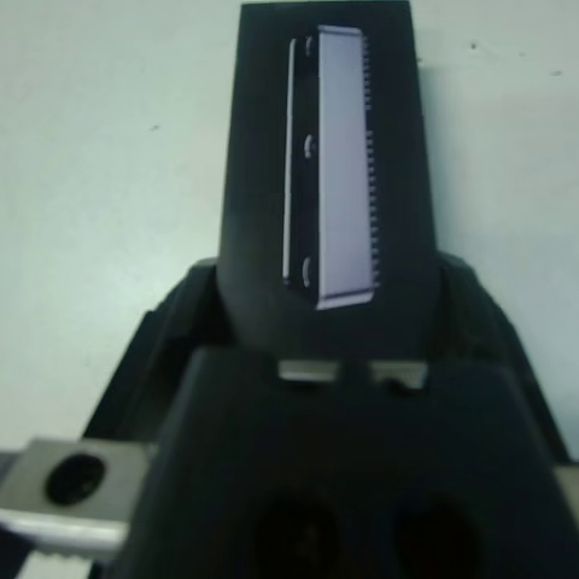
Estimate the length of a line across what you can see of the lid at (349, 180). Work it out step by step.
Actual size: about 5.8 cm
Endpoints: (226, 180), (428, 180)
Apparent size = 428 - 226 = 202 px
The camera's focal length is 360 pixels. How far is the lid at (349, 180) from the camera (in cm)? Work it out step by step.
Distance from the camera = focal length * actual size / apparent size = 360 * 5.8 / 202 = 10.3 cm
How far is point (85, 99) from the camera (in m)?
0.146
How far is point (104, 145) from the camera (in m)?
0.141
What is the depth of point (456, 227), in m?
0.118
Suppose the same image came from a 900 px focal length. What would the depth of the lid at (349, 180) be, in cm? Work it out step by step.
Distance from the camera = focal length * actual size / apparent size = 900 * 5.8 / 202 = 25.8 cm
